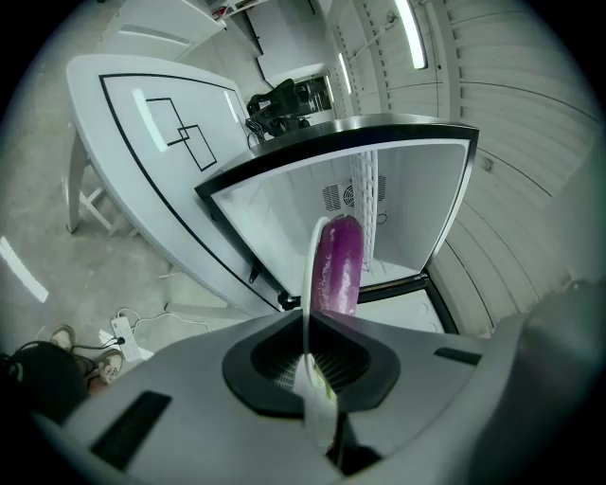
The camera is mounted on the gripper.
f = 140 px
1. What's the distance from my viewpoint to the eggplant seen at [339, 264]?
0.117 m.
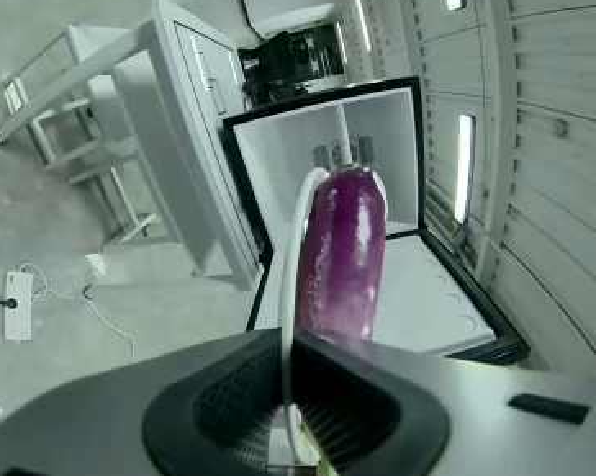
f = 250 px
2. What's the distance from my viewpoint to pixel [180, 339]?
1.362 m.
